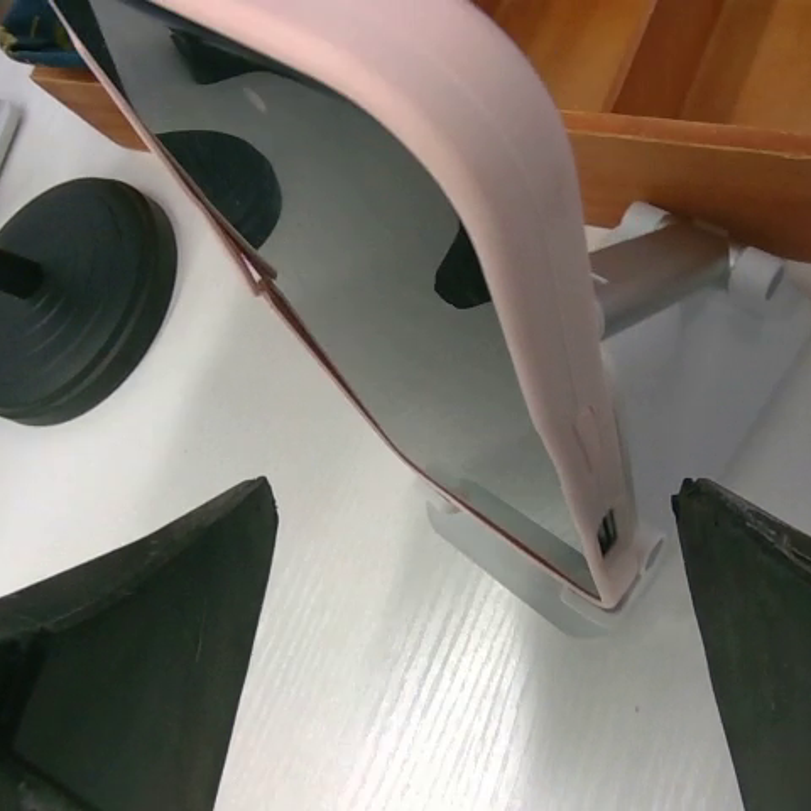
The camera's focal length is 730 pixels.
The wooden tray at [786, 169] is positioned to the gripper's right.
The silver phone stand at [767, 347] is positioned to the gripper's right.
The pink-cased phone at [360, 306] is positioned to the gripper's left.
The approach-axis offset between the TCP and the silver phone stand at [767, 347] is 5.7 cm.
